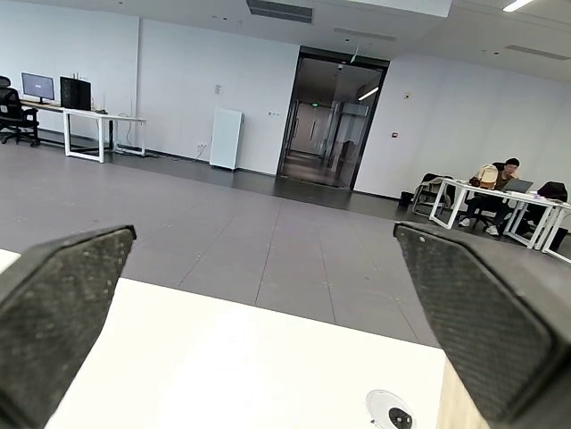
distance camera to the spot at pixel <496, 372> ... 6 cm
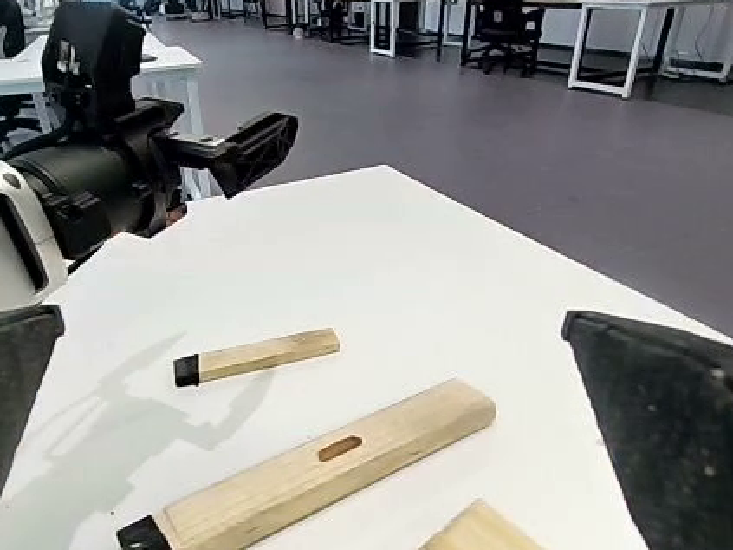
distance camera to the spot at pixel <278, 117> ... 27 cm
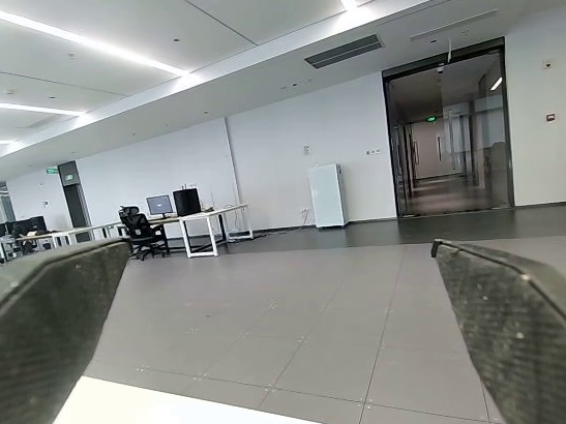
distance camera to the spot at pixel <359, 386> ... 153 cm
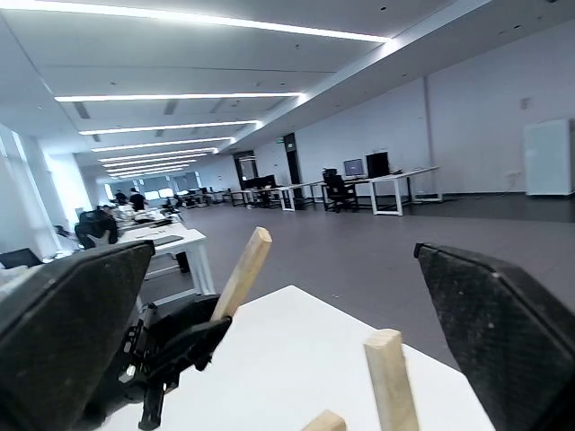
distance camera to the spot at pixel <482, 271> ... 7 cm
